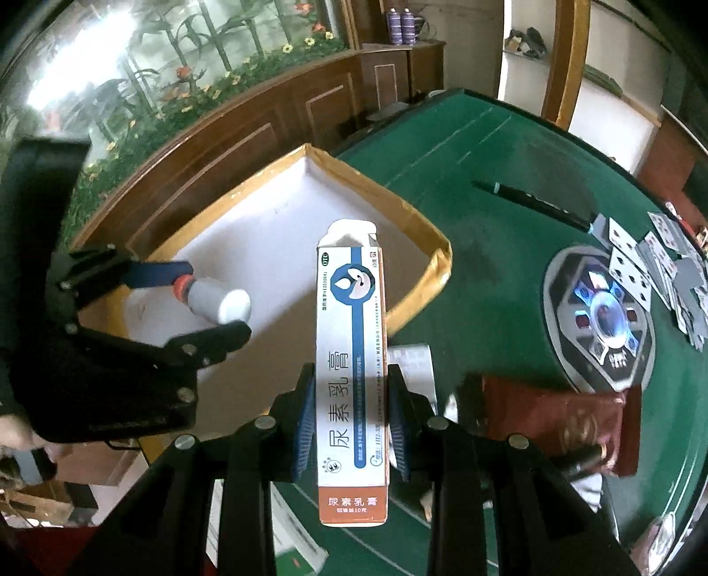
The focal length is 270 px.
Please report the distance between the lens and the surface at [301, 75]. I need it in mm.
783
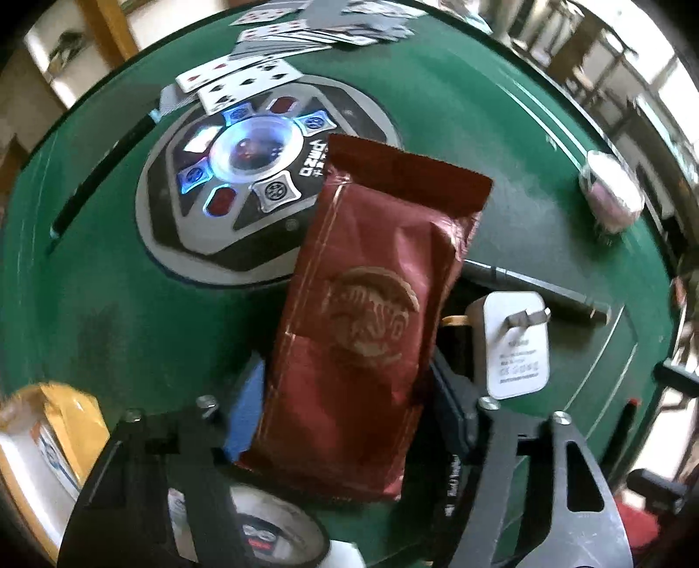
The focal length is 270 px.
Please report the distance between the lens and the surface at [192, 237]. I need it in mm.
139
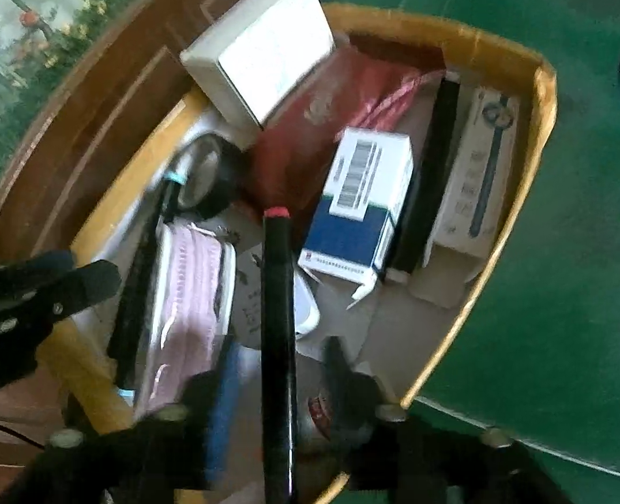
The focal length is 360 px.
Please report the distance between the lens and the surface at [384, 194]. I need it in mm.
159
